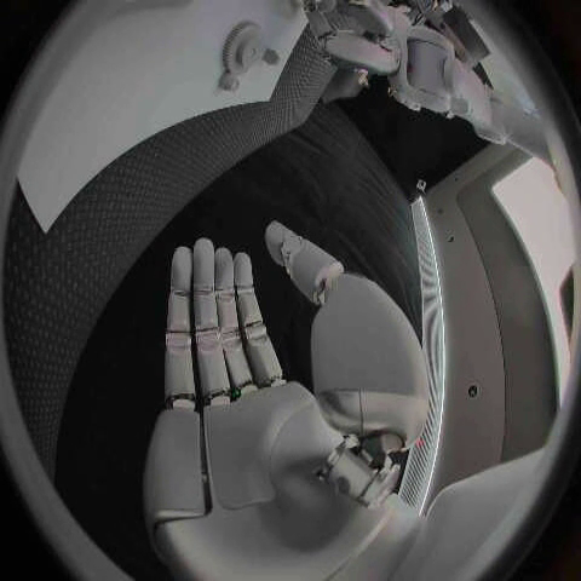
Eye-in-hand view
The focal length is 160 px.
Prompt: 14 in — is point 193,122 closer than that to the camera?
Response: yes

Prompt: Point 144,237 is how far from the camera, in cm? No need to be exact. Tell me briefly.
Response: In camera coordinates, point 144,237 has a depth of 19 cm.

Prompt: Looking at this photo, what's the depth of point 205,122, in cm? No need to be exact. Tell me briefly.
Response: The range from the camera to point 205,122 is 17 cm.

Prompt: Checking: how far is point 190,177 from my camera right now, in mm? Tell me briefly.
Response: Along the camera's viewing axis, point 190,177 is 220 mm out.

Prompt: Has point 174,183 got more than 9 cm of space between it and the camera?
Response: yes

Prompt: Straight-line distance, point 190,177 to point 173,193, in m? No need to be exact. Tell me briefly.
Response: Taking depth into account, point 190,177 and point 173,193 are 0.04 m apart.

